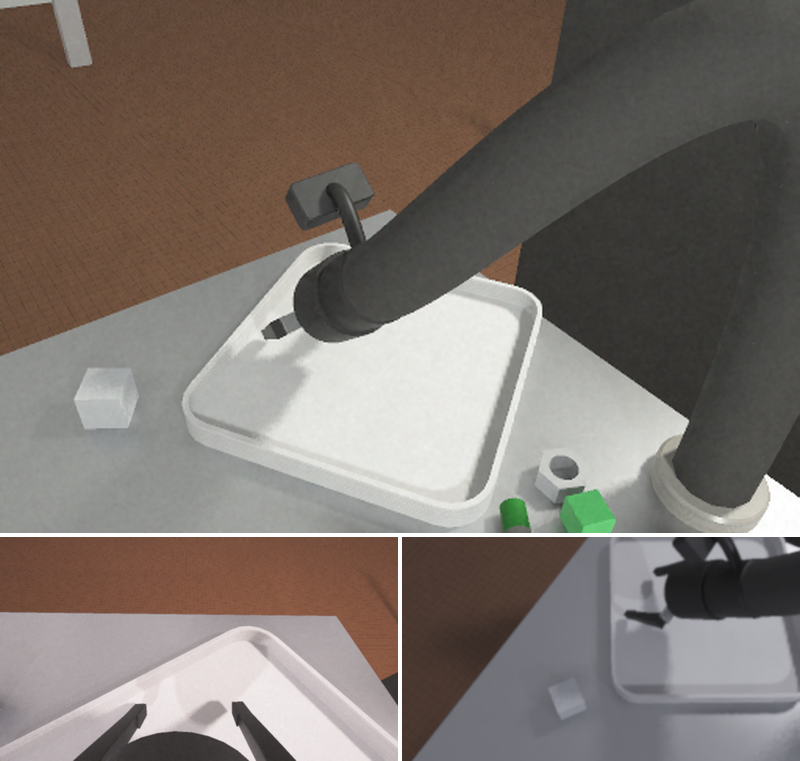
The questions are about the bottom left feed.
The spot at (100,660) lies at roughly 205 mm from the camera.
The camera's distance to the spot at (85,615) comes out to 244 mm.
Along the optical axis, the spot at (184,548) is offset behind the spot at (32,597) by 555 mm.
